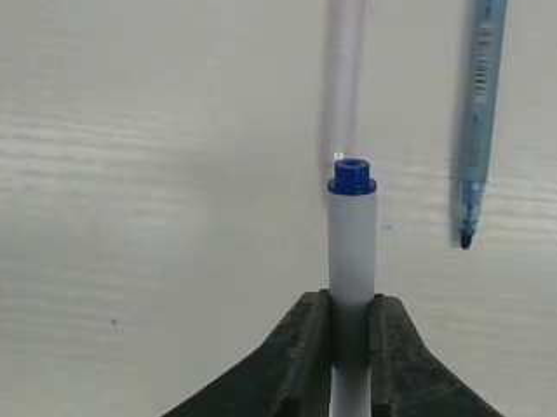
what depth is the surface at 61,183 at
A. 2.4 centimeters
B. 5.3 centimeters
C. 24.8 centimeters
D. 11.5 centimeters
C
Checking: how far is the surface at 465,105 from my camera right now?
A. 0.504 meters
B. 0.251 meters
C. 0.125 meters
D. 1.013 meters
B
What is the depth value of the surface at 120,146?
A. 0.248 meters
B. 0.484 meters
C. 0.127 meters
A
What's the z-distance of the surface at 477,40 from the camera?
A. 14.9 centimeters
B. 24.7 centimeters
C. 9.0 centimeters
B
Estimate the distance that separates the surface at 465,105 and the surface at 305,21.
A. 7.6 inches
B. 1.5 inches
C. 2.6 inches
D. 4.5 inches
C
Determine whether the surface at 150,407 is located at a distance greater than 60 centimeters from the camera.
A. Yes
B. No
B
